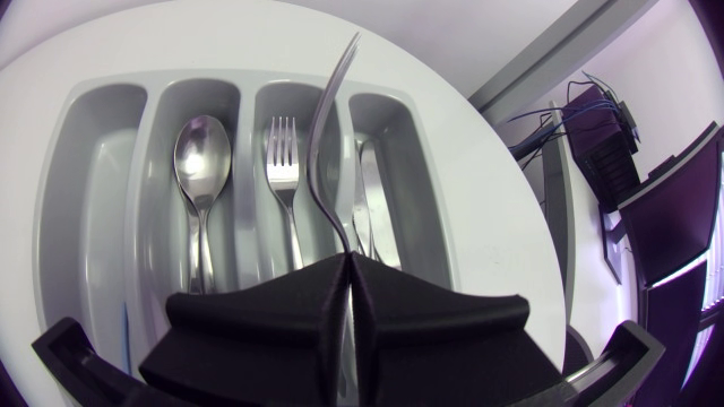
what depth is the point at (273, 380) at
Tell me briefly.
3.2 cm.
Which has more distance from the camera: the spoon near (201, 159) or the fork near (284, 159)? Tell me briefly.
I think the fork.
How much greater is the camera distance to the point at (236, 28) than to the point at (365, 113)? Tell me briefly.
The point at (236, 28) is 3.1 cm farther back.
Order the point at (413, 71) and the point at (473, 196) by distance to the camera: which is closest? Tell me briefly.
Closer: the point at (473, 196)
